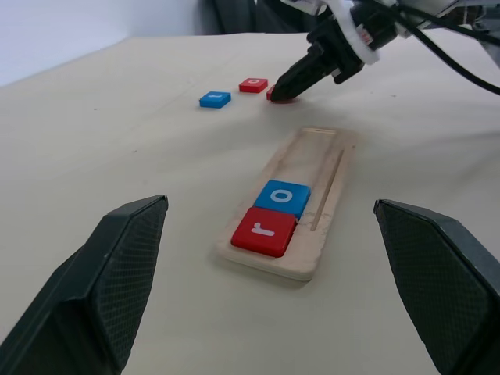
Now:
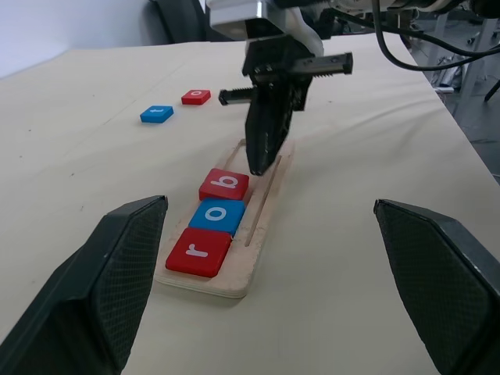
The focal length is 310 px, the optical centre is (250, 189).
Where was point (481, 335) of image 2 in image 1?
on the gripper
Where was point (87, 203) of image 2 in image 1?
[151, 179]
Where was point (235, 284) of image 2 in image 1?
[302, 267]
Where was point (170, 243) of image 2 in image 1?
[235, 221]
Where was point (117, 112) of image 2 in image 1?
[176, 97]
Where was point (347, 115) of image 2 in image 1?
[412, 110]
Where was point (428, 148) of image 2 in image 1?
out of view
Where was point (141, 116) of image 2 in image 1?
[200, 100]
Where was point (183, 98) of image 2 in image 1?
[240, 86]
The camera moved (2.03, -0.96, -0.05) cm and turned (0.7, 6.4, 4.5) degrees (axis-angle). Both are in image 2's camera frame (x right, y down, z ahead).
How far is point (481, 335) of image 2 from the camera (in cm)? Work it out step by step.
Match in image 1: it moves with the camera, so can't triangulate
Depth by eye ~ 5.8 cm
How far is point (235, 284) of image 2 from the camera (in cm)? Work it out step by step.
Match in image 1: (302, 267)
Lens distortion: small
Without the rotation = (302, 267) rotated by (-0.7, -6.4, -4.5) degrees = (273, 267)
Shift in x = 273 - 235 = 38 px
Pixels from centre = 273 - 250 = 23 px
Depth = (focal length * move right - pixels from centre * move ahead) / shift = (310 * 2.03 - 23 * (-0.05)) / 38 = (629.3 - (-1.15)) / 38 = 630.45 / 38 = 16.6 cm
